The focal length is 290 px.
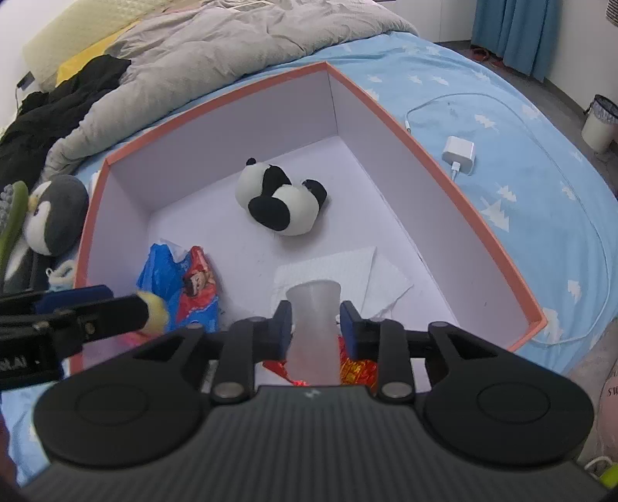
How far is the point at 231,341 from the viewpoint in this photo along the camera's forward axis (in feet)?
0.26

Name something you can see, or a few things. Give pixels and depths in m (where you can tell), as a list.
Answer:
- clear soft cup (313, 328)
- bed (502, 128): 0.356 m
- panda plush (280, 203): 0.260 m

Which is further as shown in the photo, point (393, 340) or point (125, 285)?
point (125, 285)

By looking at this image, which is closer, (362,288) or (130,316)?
(130,316)

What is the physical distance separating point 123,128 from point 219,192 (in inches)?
13.75

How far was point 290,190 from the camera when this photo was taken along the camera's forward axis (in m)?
0.27

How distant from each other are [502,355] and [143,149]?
378 mm

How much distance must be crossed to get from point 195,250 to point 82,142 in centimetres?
46.7

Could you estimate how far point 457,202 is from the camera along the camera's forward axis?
0.17 metres

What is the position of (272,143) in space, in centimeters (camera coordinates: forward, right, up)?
(36.5, -5.5, 12.7)

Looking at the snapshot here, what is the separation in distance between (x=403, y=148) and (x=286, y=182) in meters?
0.13

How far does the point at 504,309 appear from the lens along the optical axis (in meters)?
0.14

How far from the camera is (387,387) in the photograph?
57 mm

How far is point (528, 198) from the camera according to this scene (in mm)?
285

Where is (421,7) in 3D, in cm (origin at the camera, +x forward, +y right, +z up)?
(124.1, 66.5, 142.8)

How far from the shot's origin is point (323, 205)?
1.060 feet

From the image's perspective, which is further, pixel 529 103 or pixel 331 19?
pixel 331 19

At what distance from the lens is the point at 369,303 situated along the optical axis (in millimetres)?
254
